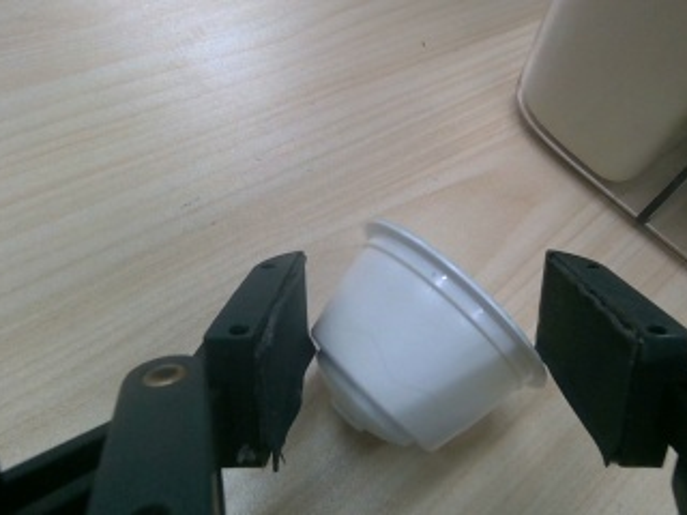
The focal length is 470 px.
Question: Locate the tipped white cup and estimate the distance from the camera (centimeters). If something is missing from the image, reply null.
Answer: (421, 344), 8 cm

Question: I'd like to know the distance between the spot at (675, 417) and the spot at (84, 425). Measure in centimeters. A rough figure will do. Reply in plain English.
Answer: In the real scene, the spot at (675, 417) and the spot at (84, 425) are separated by 13 cm, point to point.

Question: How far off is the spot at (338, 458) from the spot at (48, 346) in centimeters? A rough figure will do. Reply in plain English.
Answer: In the real scene, the spot at (48, 346) and the spot at (338, 458) are separated by 8 cm, point to point.

